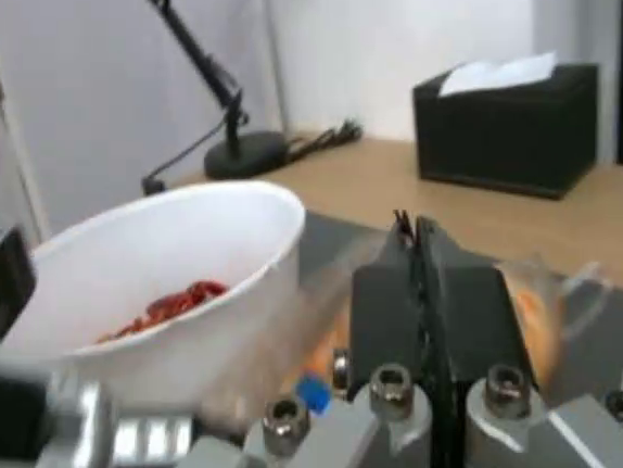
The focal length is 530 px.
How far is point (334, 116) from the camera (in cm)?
98.0
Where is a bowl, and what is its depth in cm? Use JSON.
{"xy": [226, 232], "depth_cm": 45.2}
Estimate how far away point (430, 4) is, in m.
0.765
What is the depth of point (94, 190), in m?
1.032
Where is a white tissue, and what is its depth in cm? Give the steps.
Pixel: (479, 75)
Opposite edges: (444, 81), (555, 65)
Span in pixels = sqrt((555 - 444)^2 + (81 - 65)^2) = 112 px
Actual span: about 13.3 cm
Distance from the camera = focal length * actual span / span in pixels = 530 * 13.3 / 112 = 62.9 cm
